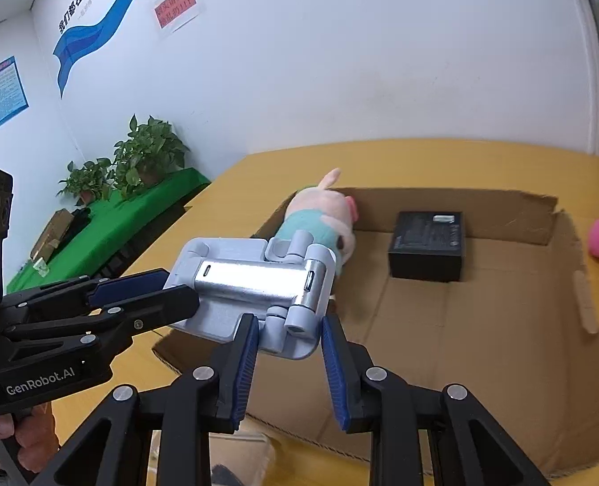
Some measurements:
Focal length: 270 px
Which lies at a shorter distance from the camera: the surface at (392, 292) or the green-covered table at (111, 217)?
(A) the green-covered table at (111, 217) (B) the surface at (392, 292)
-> (B) the surface at (392, 292)
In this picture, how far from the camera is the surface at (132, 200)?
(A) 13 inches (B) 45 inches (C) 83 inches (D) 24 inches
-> (B) 45 inches
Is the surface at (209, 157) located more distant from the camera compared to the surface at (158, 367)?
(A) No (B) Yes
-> (B) Yes
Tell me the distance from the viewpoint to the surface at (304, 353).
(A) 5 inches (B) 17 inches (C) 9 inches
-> (A) 5 inches
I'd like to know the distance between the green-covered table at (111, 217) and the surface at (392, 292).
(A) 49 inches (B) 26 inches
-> (A) 49 inches
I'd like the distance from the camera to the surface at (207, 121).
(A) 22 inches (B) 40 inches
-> (B) 40 inches
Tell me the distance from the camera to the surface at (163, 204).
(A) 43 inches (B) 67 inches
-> (A) 43 inches
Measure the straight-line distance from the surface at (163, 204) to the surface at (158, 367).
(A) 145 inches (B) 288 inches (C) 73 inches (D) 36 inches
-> (D) 36 inches
